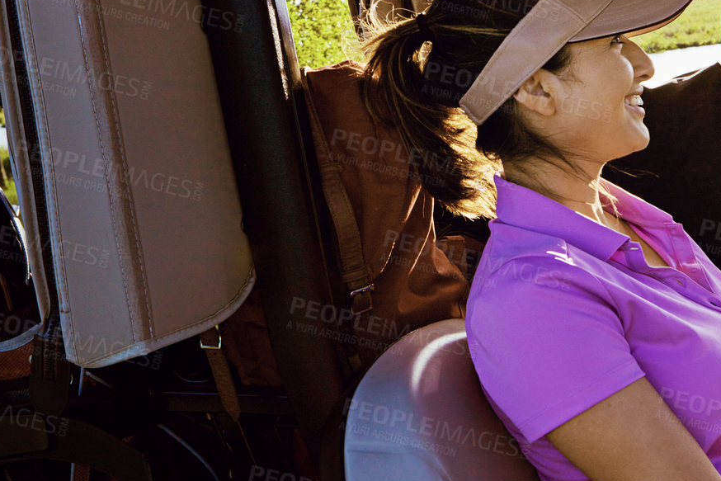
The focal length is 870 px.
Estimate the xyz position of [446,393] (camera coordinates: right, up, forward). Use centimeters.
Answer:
(14, -24, 140)

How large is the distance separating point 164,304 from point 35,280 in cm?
25

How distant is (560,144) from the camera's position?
158cm

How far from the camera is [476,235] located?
6.81ft

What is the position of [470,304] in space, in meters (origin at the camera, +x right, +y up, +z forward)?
(0.18, -0.10, 1.42)

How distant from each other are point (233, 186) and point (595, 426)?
79cm

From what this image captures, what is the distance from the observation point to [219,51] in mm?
1625

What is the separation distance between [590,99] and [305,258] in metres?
0.60

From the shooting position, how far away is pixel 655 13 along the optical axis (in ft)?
5.06

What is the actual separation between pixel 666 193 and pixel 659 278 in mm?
977

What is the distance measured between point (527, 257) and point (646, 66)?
0.53m

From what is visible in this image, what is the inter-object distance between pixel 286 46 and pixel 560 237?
2.05ft

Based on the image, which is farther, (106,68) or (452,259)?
(452,259)

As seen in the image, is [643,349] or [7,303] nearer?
[643,349]

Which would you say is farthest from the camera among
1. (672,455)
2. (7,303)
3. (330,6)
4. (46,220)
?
(330,6)

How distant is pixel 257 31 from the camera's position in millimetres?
1583

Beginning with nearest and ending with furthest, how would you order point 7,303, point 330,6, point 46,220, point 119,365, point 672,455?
point 672,455 → point 46,220 → point 119,365 → point 7,303 → point 330,6

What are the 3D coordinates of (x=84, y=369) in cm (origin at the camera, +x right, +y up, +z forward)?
(-52, -24, 171)

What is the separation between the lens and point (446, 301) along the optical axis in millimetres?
1887

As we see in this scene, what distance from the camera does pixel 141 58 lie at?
4.95 feet

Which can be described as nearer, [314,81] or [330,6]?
[314,81]

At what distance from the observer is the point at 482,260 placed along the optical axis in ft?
4.94

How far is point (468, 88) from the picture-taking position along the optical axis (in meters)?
1.60
